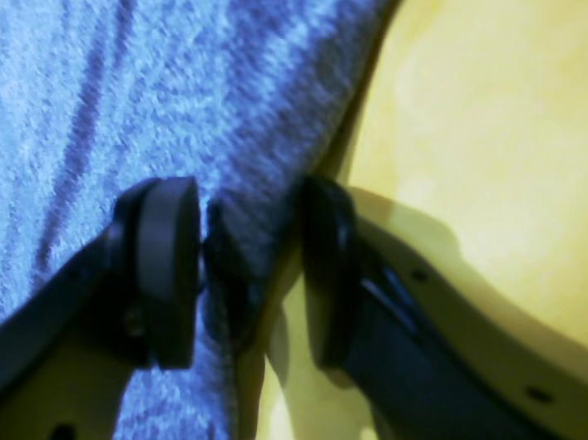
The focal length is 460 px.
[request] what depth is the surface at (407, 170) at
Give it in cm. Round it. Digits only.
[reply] 11
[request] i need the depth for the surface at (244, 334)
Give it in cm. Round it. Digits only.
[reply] 12
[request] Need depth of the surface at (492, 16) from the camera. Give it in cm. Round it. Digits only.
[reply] 10
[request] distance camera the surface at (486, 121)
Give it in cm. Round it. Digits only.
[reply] 10
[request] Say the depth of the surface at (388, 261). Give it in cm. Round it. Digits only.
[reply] 8
